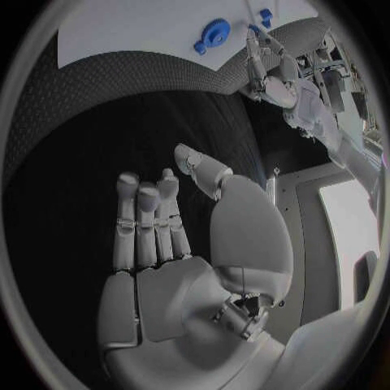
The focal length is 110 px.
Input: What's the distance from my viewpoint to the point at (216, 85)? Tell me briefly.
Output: The scene depth at the point at (216, 85) is 38.5 cm.
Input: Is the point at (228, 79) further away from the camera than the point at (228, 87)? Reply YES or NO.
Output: NO
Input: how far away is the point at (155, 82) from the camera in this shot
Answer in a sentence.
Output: By my estimate, the point at (155, 82) is 19.8 cm from the camera.
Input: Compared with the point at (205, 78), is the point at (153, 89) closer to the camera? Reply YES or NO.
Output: YES
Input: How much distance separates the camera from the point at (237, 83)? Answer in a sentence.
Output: The range from the camera to the point at (237, 83) is 47.2 cm.
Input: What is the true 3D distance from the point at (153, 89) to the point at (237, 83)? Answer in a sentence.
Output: A straight line from the point at (153, 89) to the point at (237, 83) would be 53.1 cm long.
